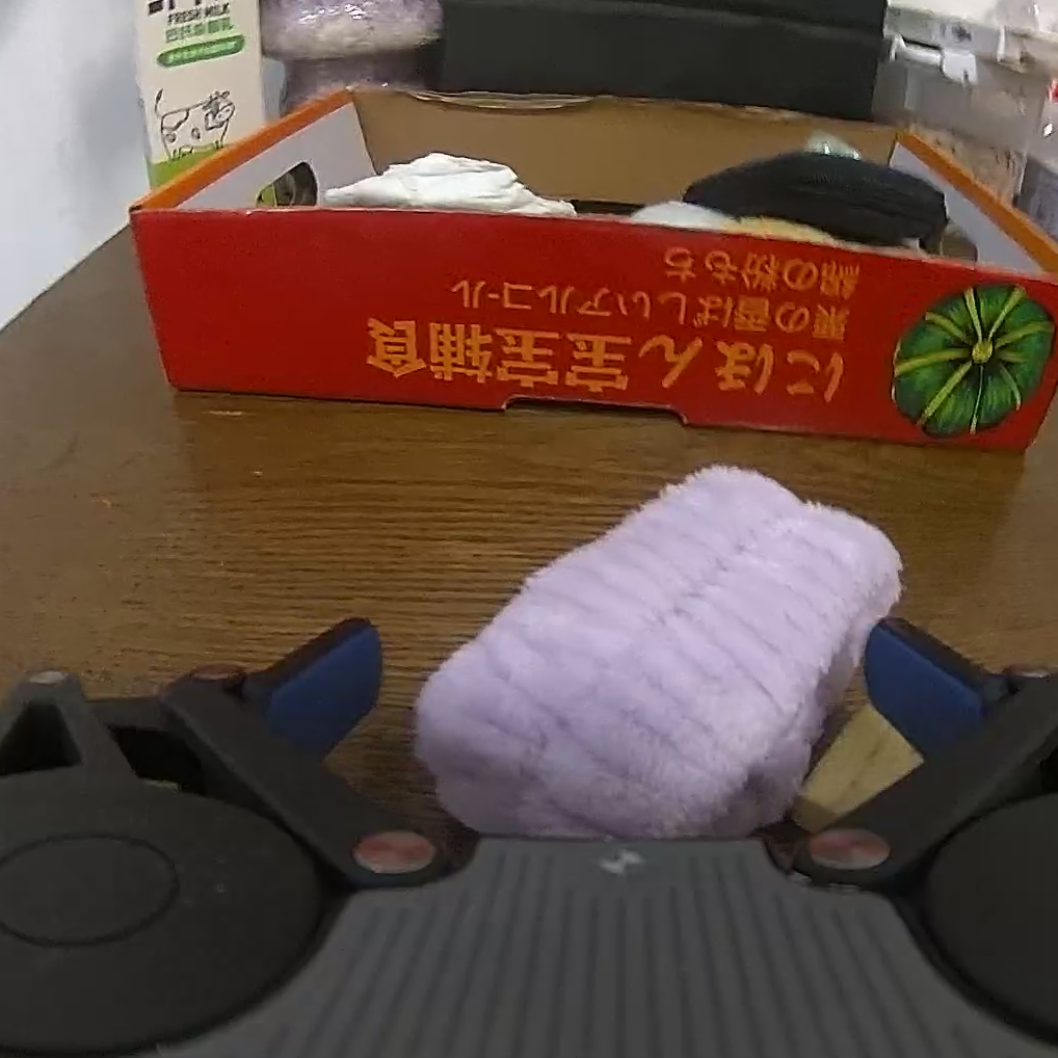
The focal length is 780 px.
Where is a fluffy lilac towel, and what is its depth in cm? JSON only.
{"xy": [660, 678], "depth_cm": 11.8}
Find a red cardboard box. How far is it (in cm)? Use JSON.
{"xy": [331, 302], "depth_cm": 23.3}
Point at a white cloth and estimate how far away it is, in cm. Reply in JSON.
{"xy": [434, 181], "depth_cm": 27.0}
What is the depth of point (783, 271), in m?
0.223
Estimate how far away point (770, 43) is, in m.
0.398
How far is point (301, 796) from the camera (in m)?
0.066
